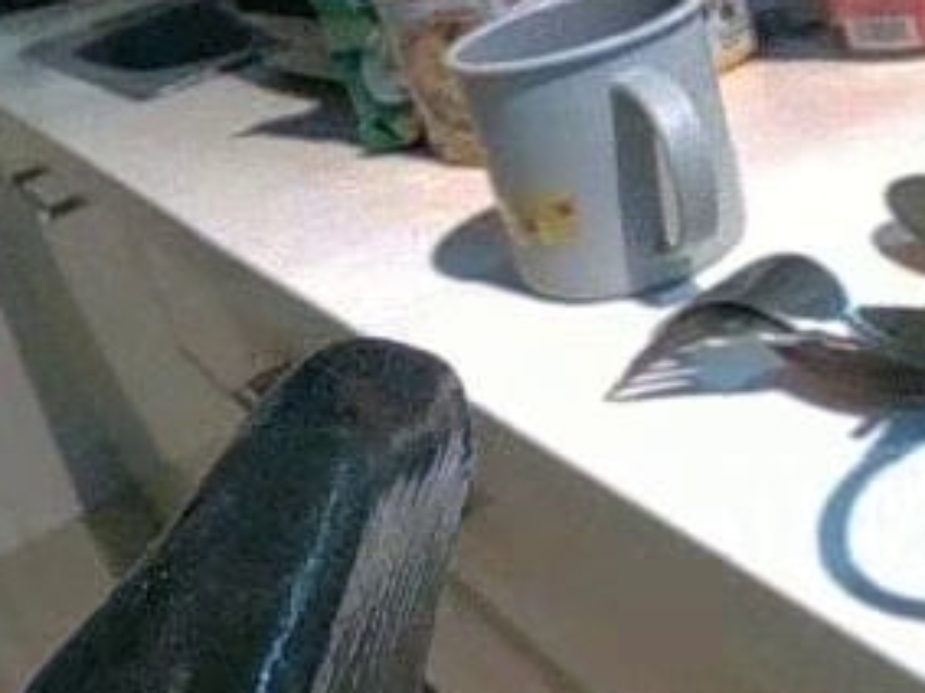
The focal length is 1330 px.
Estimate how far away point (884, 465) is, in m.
0.293
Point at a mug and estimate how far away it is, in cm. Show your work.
Position in the image: (593, 86)
Endpoints: (491, 180), (721, 103)
Span in pixels = √((721 - 491)² + (180 - 103)²) = 243 px
Physical span ≈ 7.4 cm
Depth = focal length · physical span / span in pixels = 1330 · 7.4 / 243 = 40.5 cm
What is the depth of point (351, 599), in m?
0.071
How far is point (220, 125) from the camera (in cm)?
77.3
